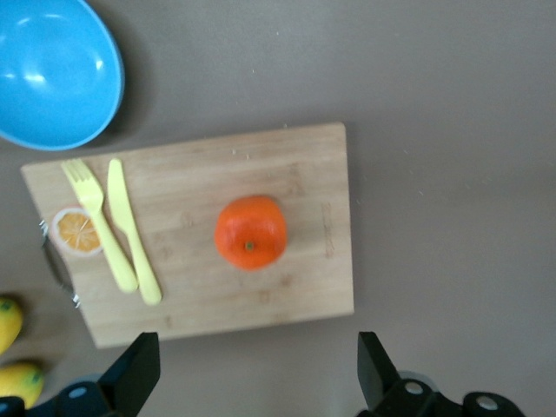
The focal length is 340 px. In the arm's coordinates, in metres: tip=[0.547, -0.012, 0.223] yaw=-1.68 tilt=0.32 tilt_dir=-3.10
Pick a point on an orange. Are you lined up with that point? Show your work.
Orange: at (252, 232)
Spot straight below the gripper: (260, 199)
Offset right in the image: about -0.008 m
Offset up in the image: about -0.020 m
Image right, in the arm's axes = (cos(yaw), sin(yaw)) = (cos(-1.68), sin(-1.68)) = (-0.109, -0.994)
Image up, in the arm's axes = (-sin(yaw), cos(yaw)) = (0.994, -0.109)
Move = offset right * image right + offset up * image up = -0.008 * (-0.109, -0.994) + (-0.020) * (0.994, -0.109) = (-0.019, 0.010) m
New position = tip + move = (0.547, -0.012) + (-0.019, 0.010) = (0.528, -0.002) m
Distance to move = sqrt((-0.019)^2 + 0.010^2) = 0.021 m
Lined up (within 0.02 m)? 0.021 >= 0.02, so no
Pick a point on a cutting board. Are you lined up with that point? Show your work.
Cutting board: at (180, 182)
Spot straight below the gripper: (260, 199)
Offset right in the image: about -0.082 m
Offset up in the image: about 0.014 m
Image right, in the arm's axes = (cos(yaw), sin(yaw)) = (cos(-1.68), sin(-1.68)) = (-0.109, -0.994)
Image up, in the arm's axes = (-sin(yaw), cos(yaw)) = (0.994, -0.109)
Move = offset right * image right + offset up * image up = -0.082 * (-0.109, -0.994) + 0.014 * (0.994, -0.109) = (0.023, 0.080) m
New position = tip + move = (0.547, -0.012) + (0.023, 0.080) = (0.570, 0.068) m
Distance to move = sqrt(0.023^2 + 0.080^2) = 0.083 m
Lined up (within 0.02 m)? 0.083 >= 0.02, so no
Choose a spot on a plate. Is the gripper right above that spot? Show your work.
Plate: at (61, 61)
Spot straight below the gripper: (260, 199)
Offset right in the image: about -0.174 m
Offset up in the image: about 0.132 m
Image right, in the arm's axes = (cos(yaw), sin(yaw)) = (cos(-1.68), sin(-1.68)) = (-0.109, -0.994)
Image up, in the arm's axes = (-sin(yaw), cos(yaw)) = (0.994, -0.109)
Move = offset right * image right + offset up * image up = -0.174 * (-0.109, -0.994) + 0.132 * (0.994, -0.109) = (0.150, 0.159) m
New position = tip + move = (0.547, -0.012) + (0.150, 0.159) = (0.697, 0.147) m
Distance to move = sqrt(0.150^2 + 0.159^2) = 0.219 m
Lined up (within 0.02 m)? 0.219 >= 0.02, so no
